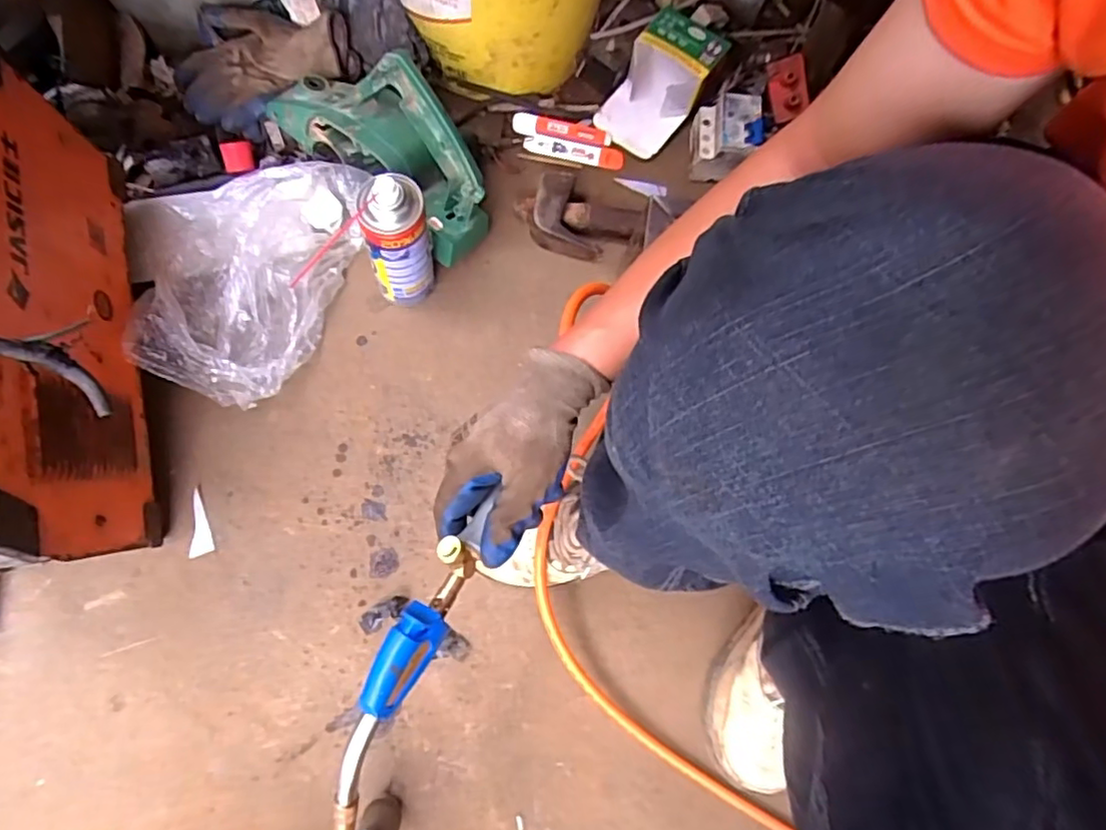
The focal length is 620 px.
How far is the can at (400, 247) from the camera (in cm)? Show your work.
Edge pixels: (384, 173), (410, 305)
True span ≈ 13.8 cm
Apparent span = √((410 − 384)² + (305 − 173)²) = 135 px
Depth = focal length × true span ÷ apparent span = 620 × 13.8 ÷ 135 = 63.4 cm
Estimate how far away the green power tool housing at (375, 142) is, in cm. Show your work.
Edge pixels: (305, 79), (487, 235)
True span ≈ 26.3 cm
Apparent span = √((487 − 305)² + (235 − 79)²) = 240 px
Depth = focal length × true span ÷ apparent span = 620 × 26.3 ÷ 240 = 67.9 cm
